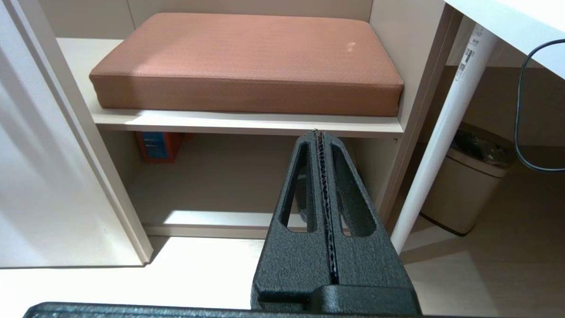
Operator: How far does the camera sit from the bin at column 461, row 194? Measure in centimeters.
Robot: 89 centimeters.
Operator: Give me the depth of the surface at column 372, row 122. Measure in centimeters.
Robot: 69 centimeters.
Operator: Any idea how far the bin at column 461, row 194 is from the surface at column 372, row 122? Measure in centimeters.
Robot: 42 centimeters.
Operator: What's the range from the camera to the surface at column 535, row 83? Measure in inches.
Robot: 45 inches.
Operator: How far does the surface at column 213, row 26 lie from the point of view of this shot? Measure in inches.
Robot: 35 inches.
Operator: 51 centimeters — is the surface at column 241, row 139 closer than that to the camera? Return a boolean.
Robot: False
